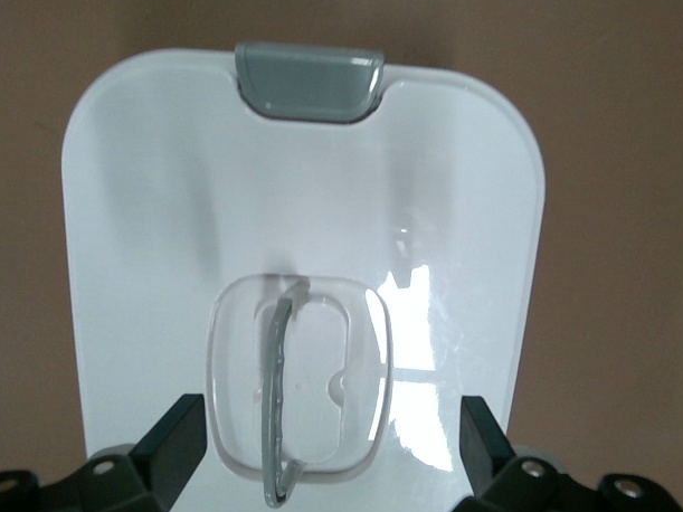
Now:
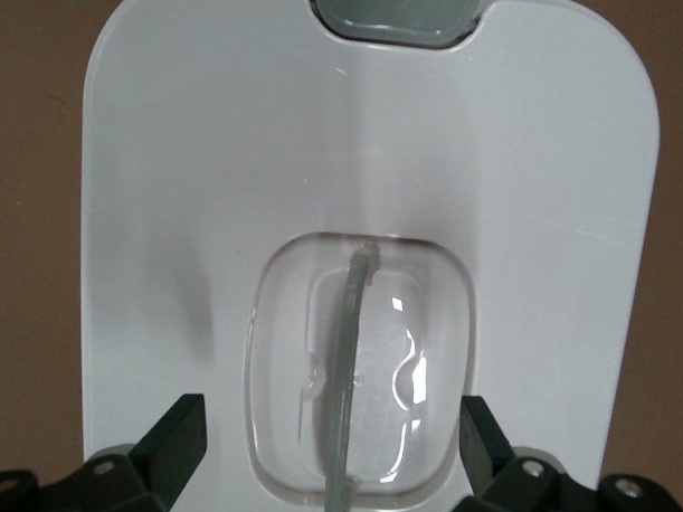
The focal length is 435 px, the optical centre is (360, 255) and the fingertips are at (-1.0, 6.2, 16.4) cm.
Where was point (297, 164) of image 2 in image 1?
[238, 221]
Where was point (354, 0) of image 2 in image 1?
[273, 88]
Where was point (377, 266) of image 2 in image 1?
[307, 300]
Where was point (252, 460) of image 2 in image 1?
[216, 446]
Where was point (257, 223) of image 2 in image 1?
[209, 266]
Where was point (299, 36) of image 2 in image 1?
[230, 118]
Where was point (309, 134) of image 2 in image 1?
[245, 196]
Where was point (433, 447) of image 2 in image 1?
[363, 436]
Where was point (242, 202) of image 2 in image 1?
[195, 251]
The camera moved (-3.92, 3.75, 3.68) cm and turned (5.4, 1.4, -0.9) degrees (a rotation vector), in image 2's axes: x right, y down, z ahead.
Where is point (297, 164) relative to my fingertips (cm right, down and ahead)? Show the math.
Same point in image 1: (238, 221)
Lens distortion: small
Corrected for the turn = (238, 221) rotated by (-5.4, -1.4, 0.9) degrees = (227, 260)
Shift in y = 260 - 164 = 96 px
Pixels from centre = 260 - 255 = 5 px
Depth = (focal length * move down - pixels from centre * move ahead) / shift = (435 * 3.75 - 5 * 3.68) / 96 = (1631.25 - 18.4) / 96 = 1612.85 / 96 = 16.8 cm
Right of the camera = (x - centre x) * depth / focal length = (297 - 360) * 16.8 / 435 = -2.4 cm
Down from the camera = (y - centre y) * depth / focal length = (164 - 255) * 16.8 / 435 = -3.5 cm
From the fingertips = (right, down, depth) - fingertips = (-2.4, -3.5, 16.8) - (-1.0, 6.2, 16.4) = (-1.4, -9.7, 0.4) cm
Between the fingers? no
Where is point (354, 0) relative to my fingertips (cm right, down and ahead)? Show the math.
Same point in image 1: (273, 88)
Lens distortion: small
Corrected for the turn = (273, 88) rotated by (-5.4, -1.4, 0.9) degrees = (267, 131)
Shift in y = 131 - 0 = 131 px
Pixels from centre = 131 - 255 = -124 px
Depth = (focal length * move down - pixels from centre * move ahead) / shift = (435 * 3.75 - (-124) * 3.68) / 131 = (1631.25 - (-456.32)) / 131 = 2087.57 / 131 = 15.9 cm
Right of the camera = (x - centre x) * depth / focal length = (354 - 360) * 15.9 / 435 = -0.2 cm
Down from the camera = (y - centre y) * depth / focal length = (0 - 255) * 15.9 / 435 = -9.3 cm
From the fingertips = (right, down, depth) - fingertips = (-0.2, -9.3, 15.9) - (-1.0, 6.2, 16.4) = (0.8, -15.5, -0.5) cm
Between the fingers? no
